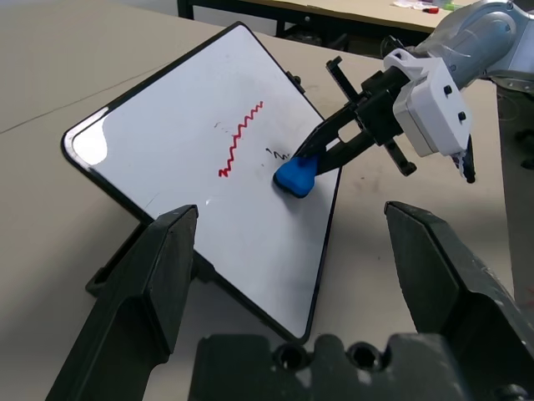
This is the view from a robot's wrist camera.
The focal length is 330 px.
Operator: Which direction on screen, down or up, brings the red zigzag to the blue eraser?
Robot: Down
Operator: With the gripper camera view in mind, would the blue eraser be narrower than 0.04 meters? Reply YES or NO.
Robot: YES
